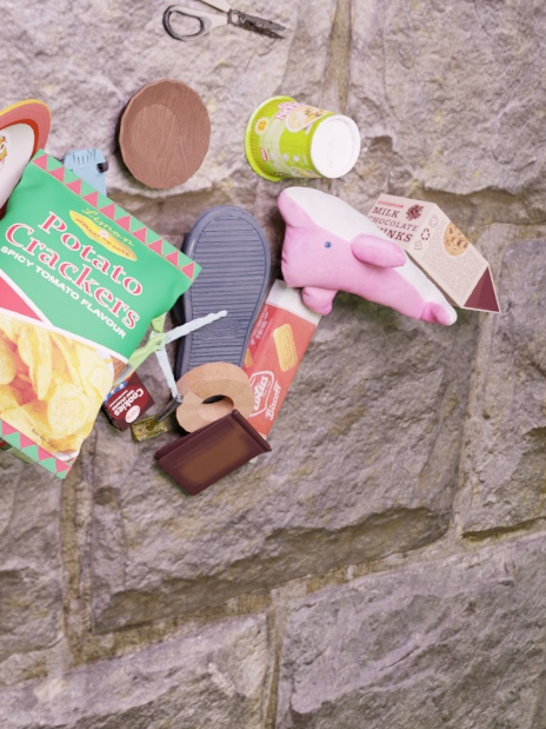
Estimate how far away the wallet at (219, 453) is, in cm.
128.9
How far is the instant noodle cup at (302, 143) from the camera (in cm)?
123.4
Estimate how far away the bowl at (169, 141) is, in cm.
117.0
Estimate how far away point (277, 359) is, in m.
1.310
